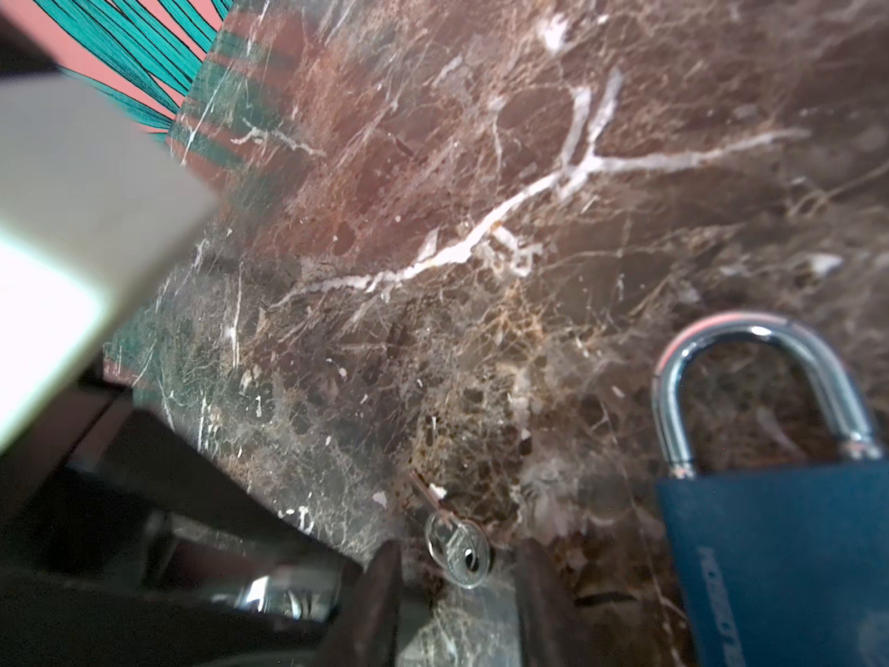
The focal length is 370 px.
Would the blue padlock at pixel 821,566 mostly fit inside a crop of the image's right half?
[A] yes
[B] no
A
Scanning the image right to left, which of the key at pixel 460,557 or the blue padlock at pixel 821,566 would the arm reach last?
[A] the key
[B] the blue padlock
A
